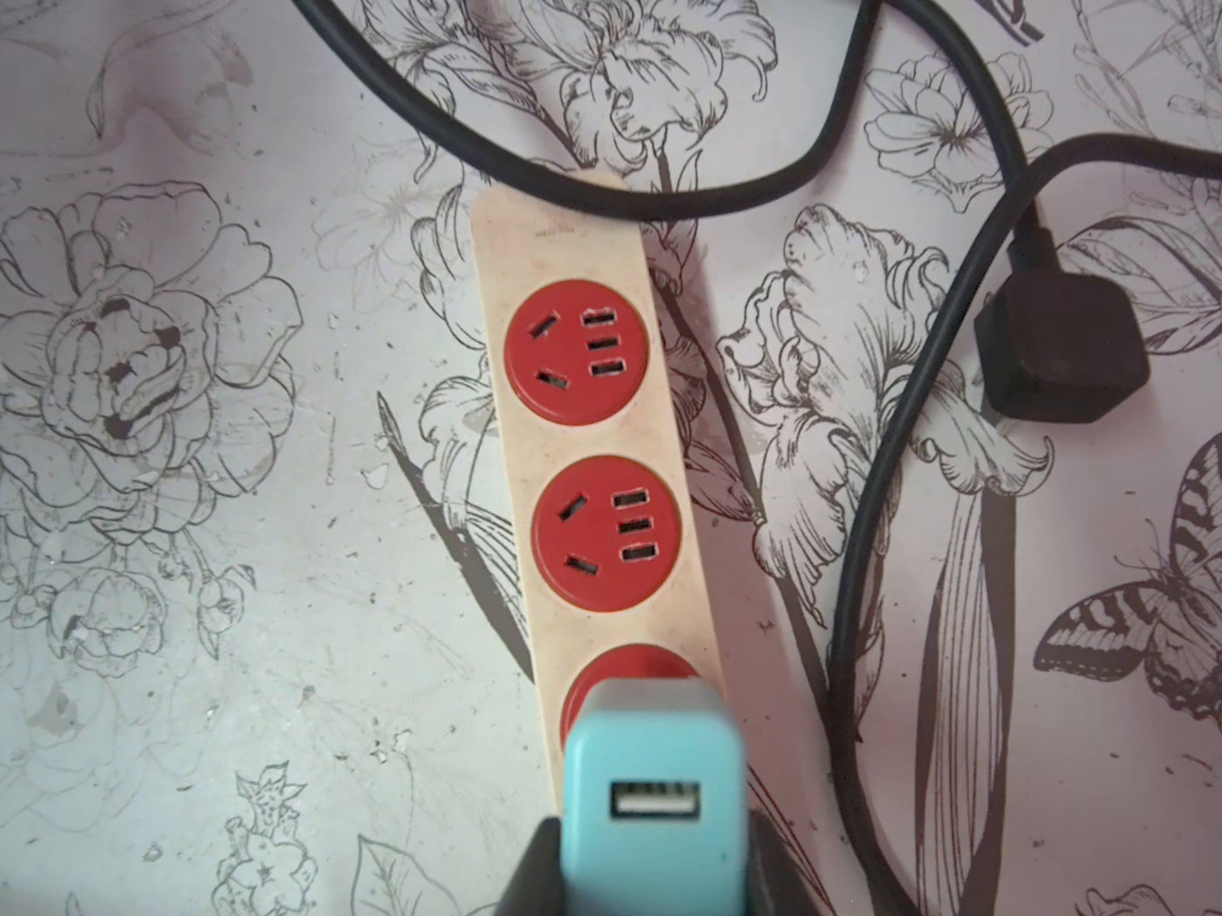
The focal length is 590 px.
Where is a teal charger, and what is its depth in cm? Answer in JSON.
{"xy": [658, 766], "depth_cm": 8.1}
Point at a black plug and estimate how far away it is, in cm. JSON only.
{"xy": [1062, 349], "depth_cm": 15.2}
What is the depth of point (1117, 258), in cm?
19.7
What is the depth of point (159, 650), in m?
0.167
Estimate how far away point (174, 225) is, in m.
0.184
